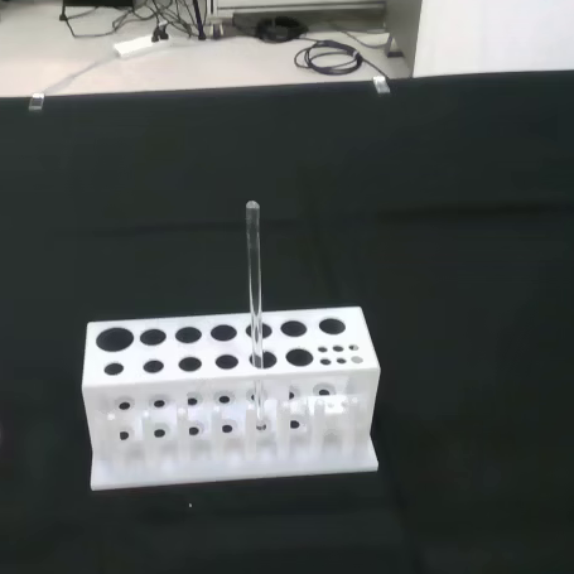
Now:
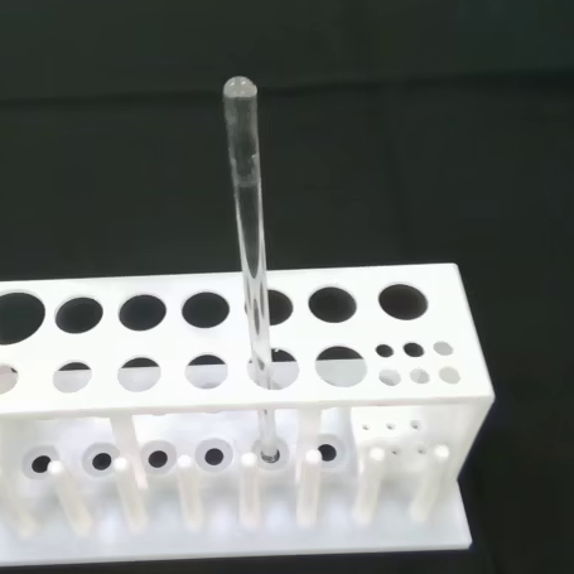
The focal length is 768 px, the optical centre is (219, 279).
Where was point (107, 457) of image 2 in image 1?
[163, 431]
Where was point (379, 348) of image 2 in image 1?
[319, 348]
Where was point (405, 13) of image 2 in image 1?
[333, 172]
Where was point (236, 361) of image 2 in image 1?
[243, 357]
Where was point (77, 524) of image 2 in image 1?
[151, 461]
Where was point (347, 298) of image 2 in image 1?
[301, 325]
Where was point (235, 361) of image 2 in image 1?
[242, 357]
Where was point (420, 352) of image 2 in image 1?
[341, 349]
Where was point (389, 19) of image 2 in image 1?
[323, 176]
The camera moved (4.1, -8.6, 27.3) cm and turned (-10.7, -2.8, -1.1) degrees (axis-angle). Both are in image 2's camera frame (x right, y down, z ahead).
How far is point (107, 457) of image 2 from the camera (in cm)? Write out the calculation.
In image 1: (163, 431)
Lens distortion: small
Without the rotation = (163, 431) rotated by (10.7, 2.8, 1.1) degrees = (200, 285)
Parallax in y = 285 - 457 = -172 px
Pixels from centre = 285 - 279 = 6 px
Depth = (focal length * move down - pixels from centre * move ahead) / parallax = (768 * (-8.6) - 6 * 27.3) / (-172) = (-6604.8 - 163.8) / (-172) = -6768.6 / (-172) = 39.4 cm
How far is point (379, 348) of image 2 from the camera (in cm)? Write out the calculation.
In image 1: (319, 348)
Lens distortion: small
Without the rotation = (319, 348) rotated by (10.7, 2.8, 1.1) degrees = (358, 206)
Parallax in y = 206 - 348 = -142 px
Pixels from centre = 206 - 279 = -73 px
Depth = (focal length * move down - pixels from centre * move ahead) / parallax = (768 * (-8.6) - (-73) * 27.3) / (-142) = (-6604.8 - (-1992.9)) / (-142) = -4611.9 / (-142) = 32.5 cm
